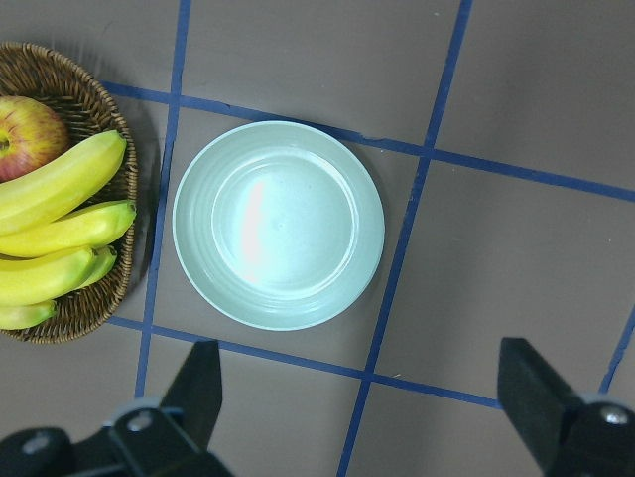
Would taping a card over the right half of the image leave the apple mostly uncovered? yes
If this photo were mirrored left to right, would the apple end up on the right half? yes
